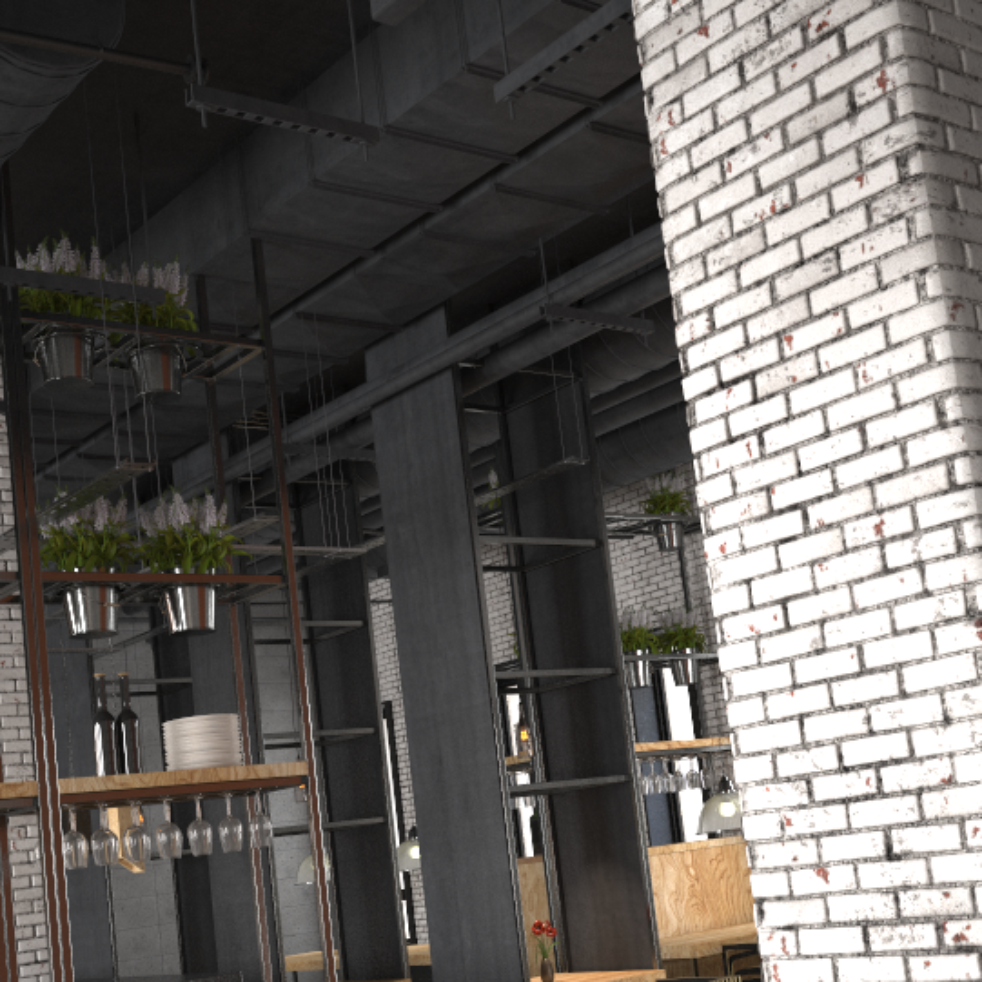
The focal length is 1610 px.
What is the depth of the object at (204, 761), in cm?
725.1
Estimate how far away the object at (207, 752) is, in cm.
725.8
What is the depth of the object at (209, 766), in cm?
724.8
